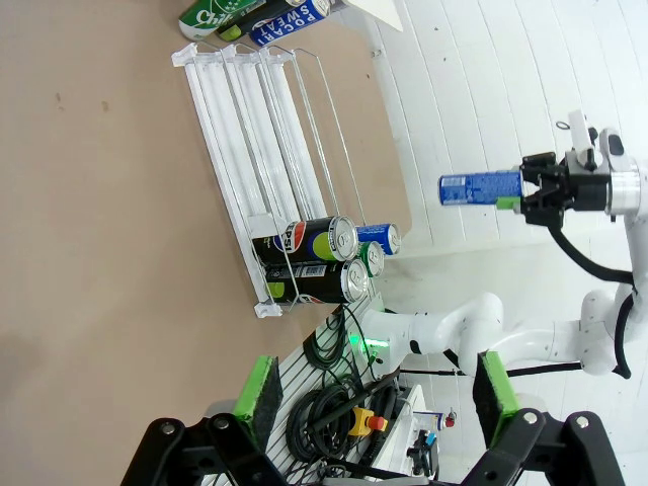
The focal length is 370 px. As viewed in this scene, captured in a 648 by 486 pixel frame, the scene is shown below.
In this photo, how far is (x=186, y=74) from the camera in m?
0.422

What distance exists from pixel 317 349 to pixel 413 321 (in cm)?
28.9

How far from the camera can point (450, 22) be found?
1.584 meters

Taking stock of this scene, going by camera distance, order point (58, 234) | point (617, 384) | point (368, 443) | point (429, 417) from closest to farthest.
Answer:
point (58, 234)
point (368, 443)
point (429, 417)
point (617, 384)

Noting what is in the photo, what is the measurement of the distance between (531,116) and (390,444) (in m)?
1.628

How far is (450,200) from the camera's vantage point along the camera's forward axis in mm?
543

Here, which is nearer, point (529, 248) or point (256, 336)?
point (256, 336)

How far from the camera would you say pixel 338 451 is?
83.5cm

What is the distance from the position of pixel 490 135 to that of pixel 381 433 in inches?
59.54

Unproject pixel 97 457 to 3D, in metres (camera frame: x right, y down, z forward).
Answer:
(-0.232, 0.216, 0.281)

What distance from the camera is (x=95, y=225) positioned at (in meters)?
0.319

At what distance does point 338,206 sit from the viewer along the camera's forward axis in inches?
28.15

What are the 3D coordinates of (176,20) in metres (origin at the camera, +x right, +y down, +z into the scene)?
(-0.200, -0.309, 0.406)

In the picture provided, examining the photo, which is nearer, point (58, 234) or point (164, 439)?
point (164, 439)

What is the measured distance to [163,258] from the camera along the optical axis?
1.271 feet

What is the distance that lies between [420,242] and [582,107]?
3.932 ft

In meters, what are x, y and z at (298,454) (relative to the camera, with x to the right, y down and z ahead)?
(-0.057, 0.466, 0.737)

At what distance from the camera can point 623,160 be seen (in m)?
0.380

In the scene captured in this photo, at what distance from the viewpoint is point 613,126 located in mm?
1353

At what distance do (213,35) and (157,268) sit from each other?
34.5 cm

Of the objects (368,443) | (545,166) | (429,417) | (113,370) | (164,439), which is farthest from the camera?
(429,417)

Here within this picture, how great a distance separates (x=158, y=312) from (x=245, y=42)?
0.431 meters
